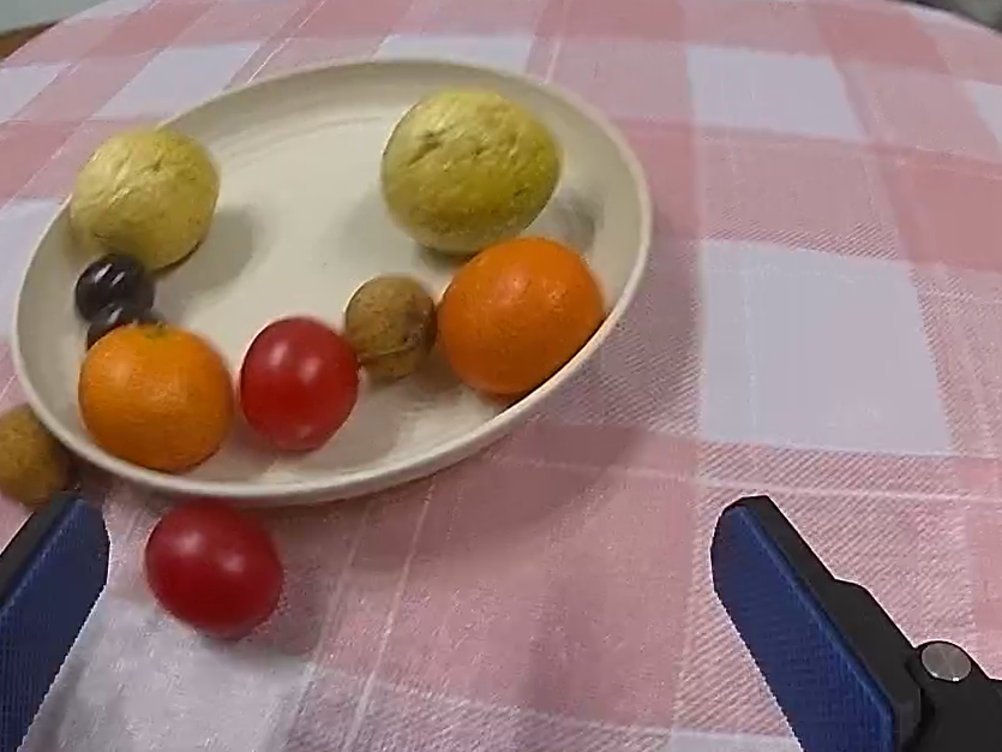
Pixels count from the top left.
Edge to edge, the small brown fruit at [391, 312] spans 23 mm.
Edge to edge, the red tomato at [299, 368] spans 29 mm.
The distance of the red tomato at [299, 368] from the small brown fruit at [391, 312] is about 29 mm.
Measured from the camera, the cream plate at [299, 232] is 250 mm away.
